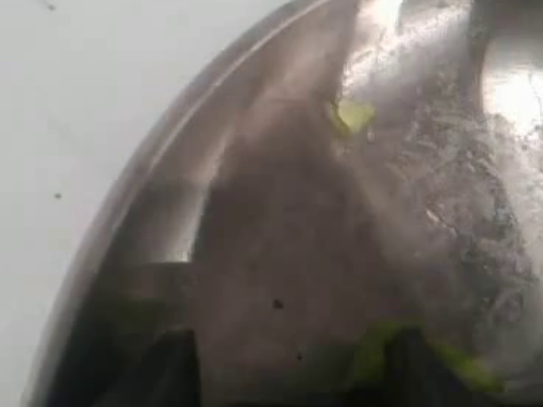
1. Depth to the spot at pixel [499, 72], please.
~15.5 centimetres.
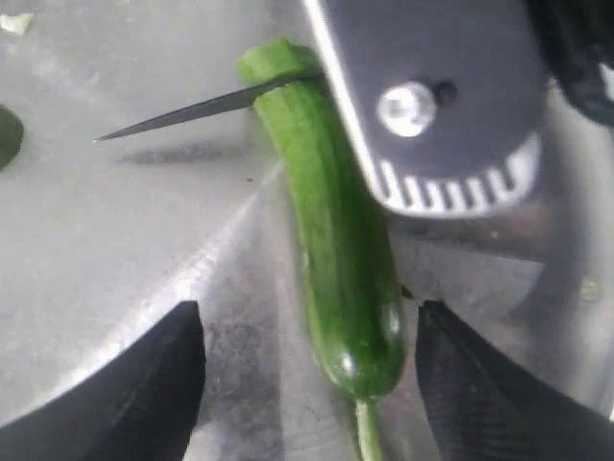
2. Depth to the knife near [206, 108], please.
~16.4 centimetres.
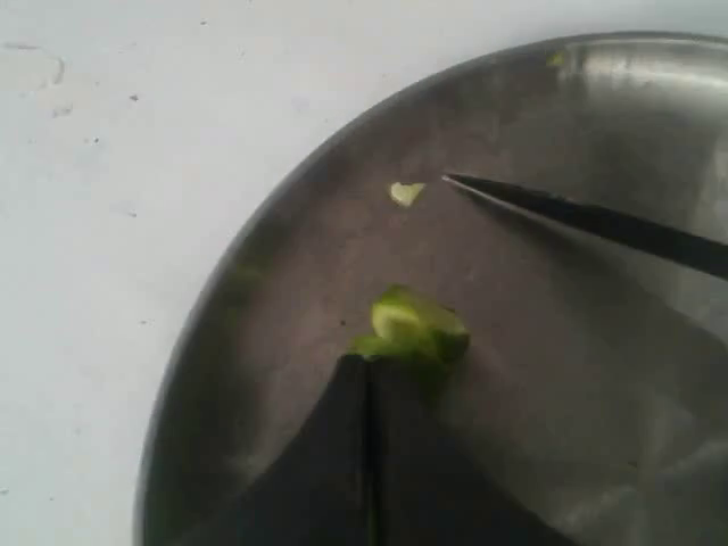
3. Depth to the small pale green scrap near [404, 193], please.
~17.7 centimetres.
